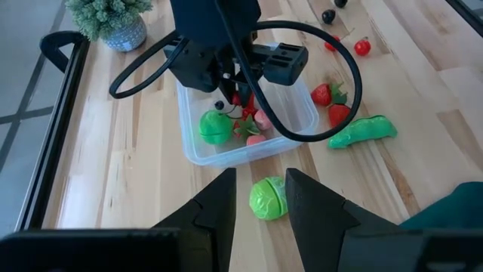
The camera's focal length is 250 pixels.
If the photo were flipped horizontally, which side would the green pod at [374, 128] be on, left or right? left
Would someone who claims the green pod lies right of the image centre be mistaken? no
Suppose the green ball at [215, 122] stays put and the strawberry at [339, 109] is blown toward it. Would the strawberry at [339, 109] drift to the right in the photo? no
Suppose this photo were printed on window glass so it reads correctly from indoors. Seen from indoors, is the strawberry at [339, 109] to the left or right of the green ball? right
